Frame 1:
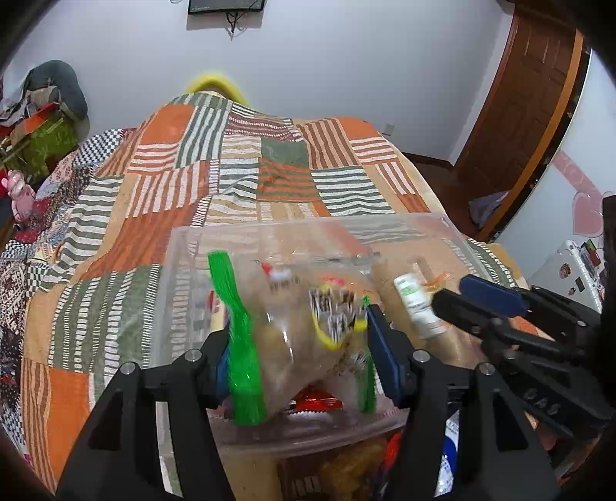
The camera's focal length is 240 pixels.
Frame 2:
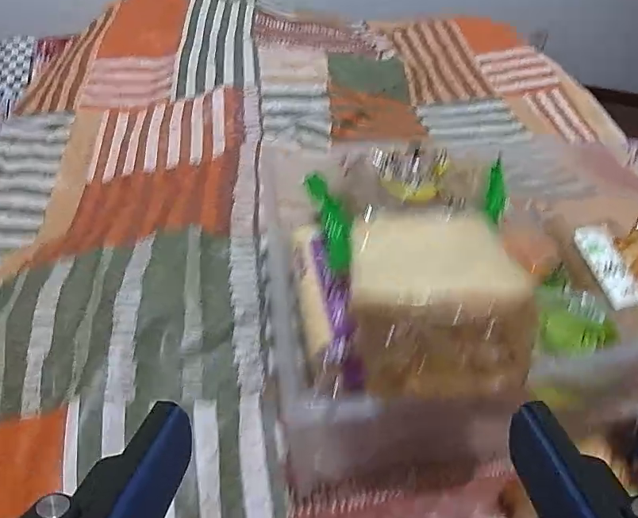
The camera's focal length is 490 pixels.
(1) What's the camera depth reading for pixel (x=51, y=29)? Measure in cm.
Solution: Depth: 127.1 cm.
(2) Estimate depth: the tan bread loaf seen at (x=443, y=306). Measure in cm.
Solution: The tan bread loaf seen at (x=443, y=306) sits about 13.2 cm away.
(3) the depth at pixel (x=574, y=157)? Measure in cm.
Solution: 28.2 cm, roughly.
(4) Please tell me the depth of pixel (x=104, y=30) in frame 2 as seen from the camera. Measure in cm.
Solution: It's roughly 59.3 cm from the lens.
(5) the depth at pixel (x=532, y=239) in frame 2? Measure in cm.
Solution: Somewhere near 24.7 cm.
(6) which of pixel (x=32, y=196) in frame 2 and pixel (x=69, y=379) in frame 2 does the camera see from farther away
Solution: Pixel (x=32, y=196) in frame 2 is deeper.
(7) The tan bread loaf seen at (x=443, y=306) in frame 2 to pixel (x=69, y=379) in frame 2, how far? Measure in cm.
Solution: About 20.4 cm.
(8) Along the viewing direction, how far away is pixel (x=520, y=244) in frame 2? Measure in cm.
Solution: Close to 24.1 cm.
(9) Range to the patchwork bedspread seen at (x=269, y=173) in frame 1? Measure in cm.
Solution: Estimated at 43.5 cm.
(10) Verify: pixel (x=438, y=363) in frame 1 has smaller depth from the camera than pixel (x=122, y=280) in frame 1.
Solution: Yep.
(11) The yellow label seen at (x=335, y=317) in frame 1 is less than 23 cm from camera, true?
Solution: Yep.
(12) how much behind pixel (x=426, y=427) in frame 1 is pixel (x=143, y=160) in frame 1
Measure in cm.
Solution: Looks like 36.0 cm.
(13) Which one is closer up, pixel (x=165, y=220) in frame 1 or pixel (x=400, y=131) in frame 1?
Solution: Pixel (x=165, y=220) in frame 1, I think.
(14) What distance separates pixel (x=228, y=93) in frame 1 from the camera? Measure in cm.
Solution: About 110.7 cm.
